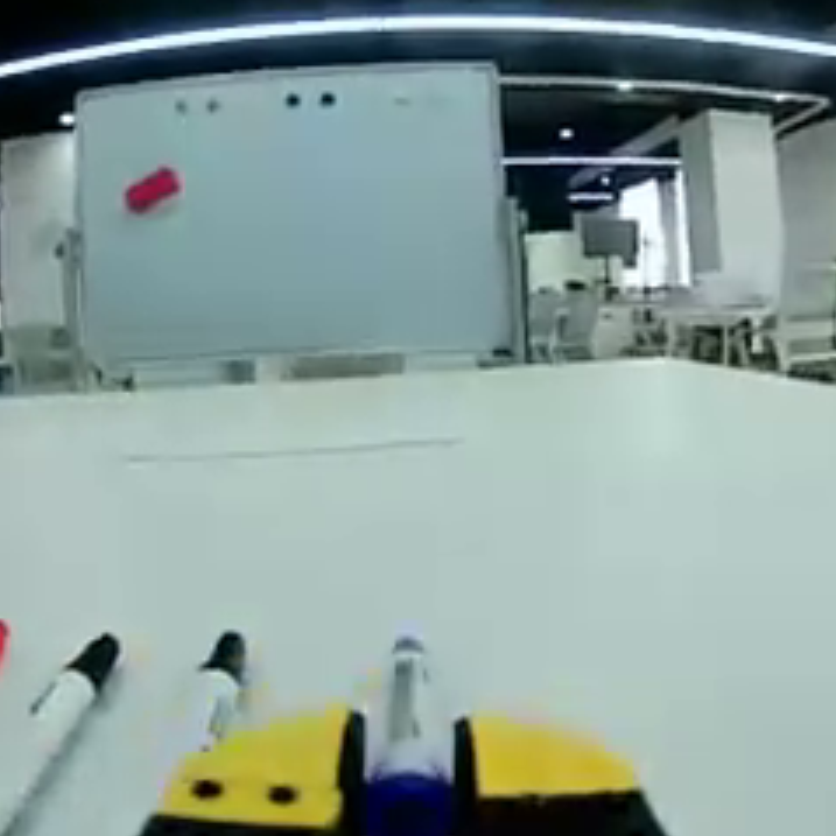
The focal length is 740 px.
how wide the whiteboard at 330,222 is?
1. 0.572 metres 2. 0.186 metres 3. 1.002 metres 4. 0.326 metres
1.
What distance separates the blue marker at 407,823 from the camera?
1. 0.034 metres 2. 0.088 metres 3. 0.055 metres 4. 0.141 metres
2.
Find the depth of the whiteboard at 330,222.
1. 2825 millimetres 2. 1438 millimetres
2.
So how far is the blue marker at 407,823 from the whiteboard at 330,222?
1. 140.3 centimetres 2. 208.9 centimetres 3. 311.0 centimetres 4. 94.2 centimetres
1.
